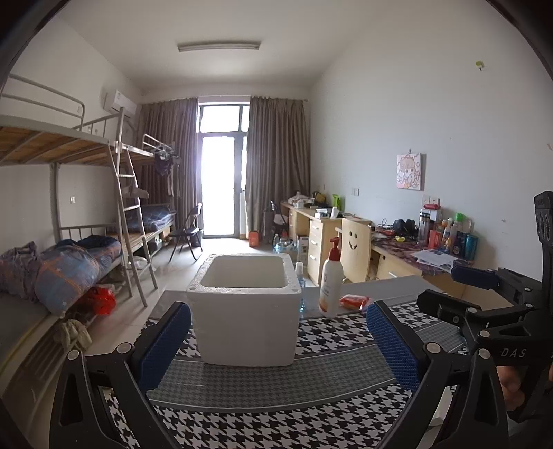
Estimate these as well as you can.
Check whether the distance from the camera to the small orange-red soft packet at [352, 301] exceeds 0.3 m.
(A) Yes (B) No
A
ok so the wooden chair at [356, 248] and the spot at [118, 274], which one is further away from the camera in this shot
(A) the spot at [118, 274] (B) the wooden chair at [356, 248]
A
Along the viewing direction, how far away is the white foam box at [245, 311]?
(A) 0.15 m (B) 0.30 m
B
Out of the spot at [366, 412] and the spot at [259, 186], which one is the farther away?
(A) the spot at [259, 186] (B) the spot at [366, 412]
A
What's the camera's distance to the red pump at [331, 279]?
(A) 0.80 m (B) 1.37 m (C) 0.47 m
C
Range to the spot at [271, 198]?
(A) 3.83 m (B) 2.38 m (C) 1.48 m
A
distance from camera to the houndstooth tablecloth at [276, 397]?
(A) 0.27 m (B) 0.40 m
A
